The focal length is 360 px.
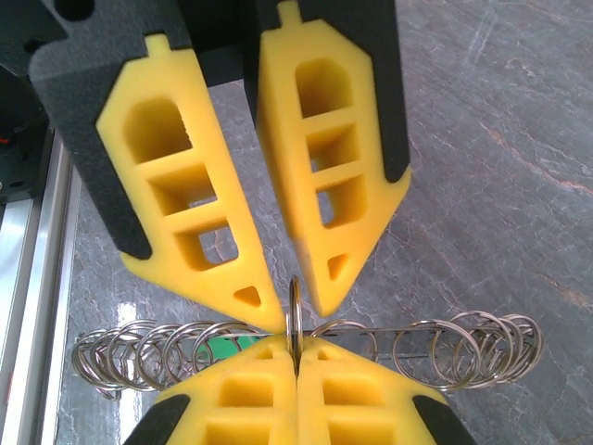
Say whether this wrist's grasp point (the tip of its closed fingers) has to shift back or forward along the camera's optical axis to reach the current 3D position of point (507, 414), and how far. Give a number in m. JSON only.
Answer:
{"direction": "forward", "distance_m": 0.128}

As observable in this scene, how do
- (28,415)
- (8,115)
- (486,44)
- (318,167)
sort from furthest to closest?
(486,44)
(8,115)
(28,415)
(318,167)

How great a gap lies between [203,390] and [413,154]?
31.7cm

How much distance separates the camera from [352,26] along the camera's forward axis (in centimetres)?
6.9

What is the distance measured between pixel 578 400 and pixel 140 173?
0.287 metres

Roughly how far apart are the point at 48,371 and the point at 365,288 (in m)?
0.222

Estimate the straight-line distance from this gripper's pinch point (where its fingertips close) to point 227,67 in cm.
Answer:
8.4

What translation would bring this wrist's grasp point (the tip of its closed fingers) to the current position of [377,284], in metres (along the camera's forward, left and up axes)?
(0.176, -0.057, -0.013)

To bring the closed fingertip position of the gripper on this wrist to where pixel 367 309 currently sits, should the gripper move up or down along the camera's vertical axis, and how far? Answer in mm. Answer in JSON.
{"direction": "down", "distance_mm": 29}

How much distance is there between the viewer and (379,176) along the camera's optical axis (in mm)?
79

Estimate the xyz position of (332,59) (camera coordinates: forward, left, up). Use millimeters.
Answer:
(70, -6, 31)

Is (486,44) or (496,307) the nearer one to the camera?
(496,307)

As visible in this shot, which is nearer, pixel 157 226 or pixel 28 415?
pixel 157 226

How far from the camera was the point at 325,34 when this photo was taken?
0.068 m

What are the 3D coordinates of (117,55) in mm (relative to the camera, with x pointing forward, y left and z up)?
(61, 31, 28)

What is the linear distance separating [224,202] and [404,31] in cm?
47.9

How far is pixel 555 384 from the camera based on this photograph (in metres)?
0.231

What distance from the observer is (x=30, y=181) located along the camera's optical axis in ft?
1.026

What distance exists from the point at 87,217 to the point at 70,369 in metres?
0.122

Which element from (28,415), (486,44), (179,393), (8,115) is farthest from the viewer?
(486,44)

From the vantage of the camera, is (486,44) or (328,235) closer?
(328,235)

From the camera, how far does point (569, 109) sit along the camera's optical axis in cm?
37.8

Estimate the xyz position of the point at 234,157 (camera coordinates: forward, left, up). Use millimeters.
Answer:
(339, 61, 58)

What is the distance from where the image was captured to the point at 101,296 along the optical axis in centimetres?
26.3

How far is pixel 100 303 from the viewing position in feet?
0.853

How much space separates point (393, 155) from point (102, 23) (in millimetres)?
59

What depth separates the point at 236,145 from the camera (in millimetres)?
347
